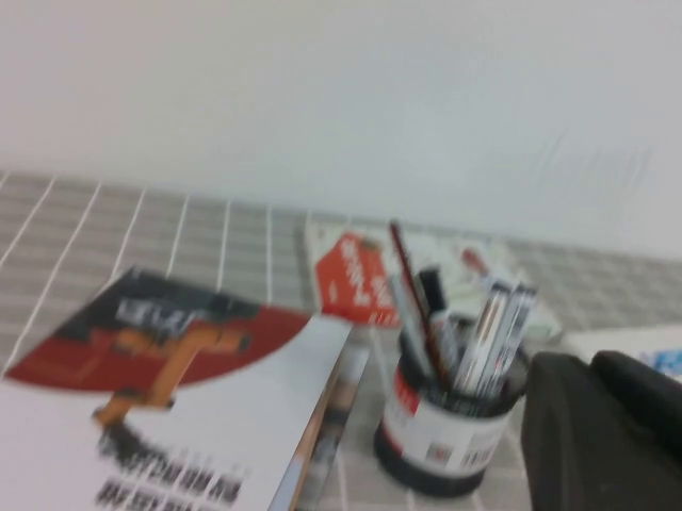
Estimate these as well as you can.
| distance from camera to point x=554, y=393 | 4 inches. |
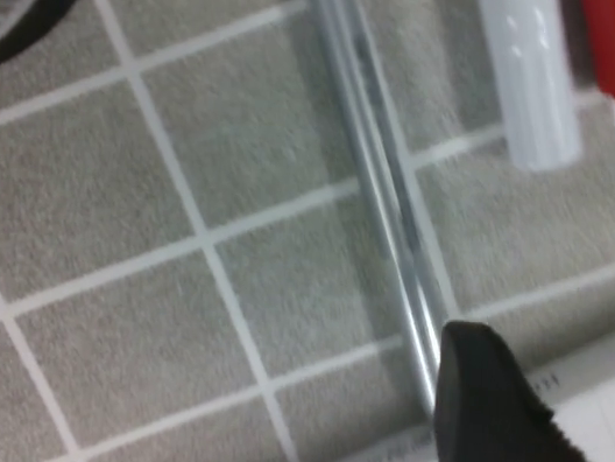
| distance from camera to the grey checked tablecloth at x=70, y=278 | 6 inches. |
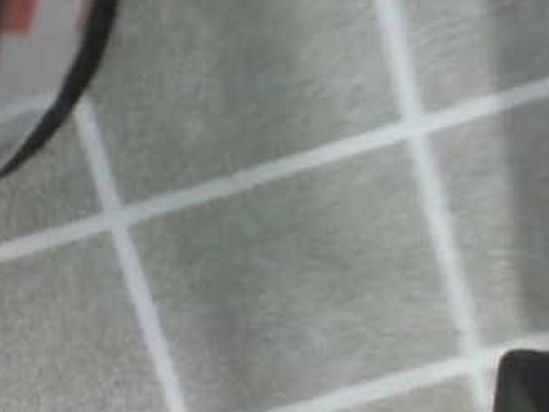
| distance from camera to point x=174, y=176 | 6 inches. |
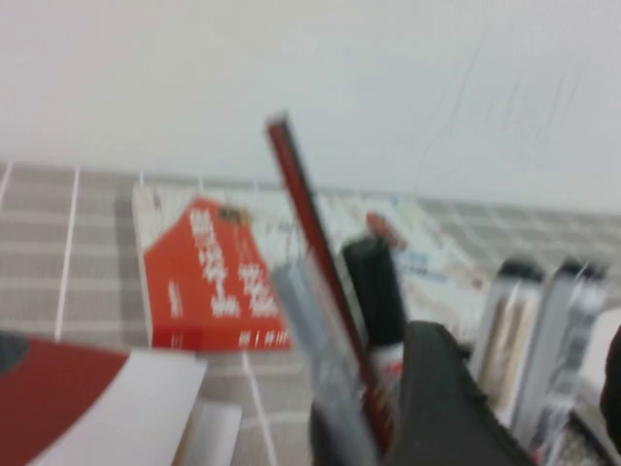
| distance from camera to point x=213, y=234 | 16 inches. |
